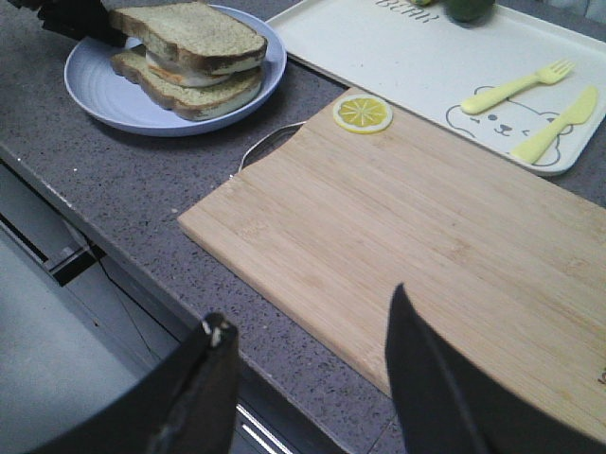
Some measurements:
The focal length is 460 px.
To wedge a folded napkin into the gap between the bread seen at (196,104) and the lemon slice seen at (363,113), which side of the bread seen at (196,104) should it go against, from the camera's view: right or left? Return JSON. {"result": "right"}
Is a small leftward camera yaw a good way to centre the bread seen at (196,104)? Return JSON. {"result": "yes"}
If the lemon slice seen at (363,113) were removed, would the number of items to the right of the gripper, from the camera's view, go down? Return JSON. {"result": "yes"}
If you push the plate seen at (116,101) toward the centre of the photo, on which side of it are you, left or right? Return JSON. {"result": "left"}
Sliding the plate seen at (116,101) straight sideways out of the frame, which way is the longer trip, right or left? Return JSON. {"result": "right"}
